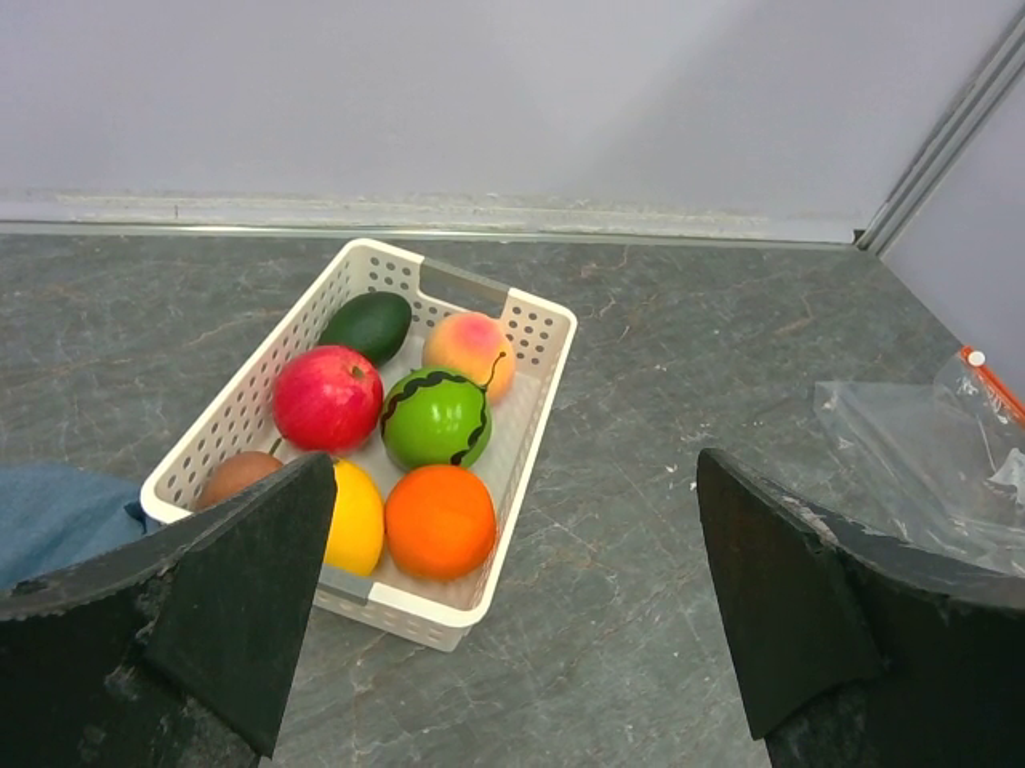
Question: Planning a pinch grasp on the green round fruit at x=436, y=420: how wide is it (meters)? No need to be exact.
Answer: 0.08 meters

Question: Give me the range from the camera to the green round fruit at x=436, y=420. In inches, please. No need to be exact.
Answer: 17 inches

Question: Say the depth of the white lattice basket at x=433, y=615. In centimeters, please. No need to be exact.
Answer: 34 centimeters

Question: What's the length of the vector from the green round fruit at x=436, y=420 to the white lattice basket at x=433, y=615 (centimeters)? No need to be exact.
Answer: 14 centimeters

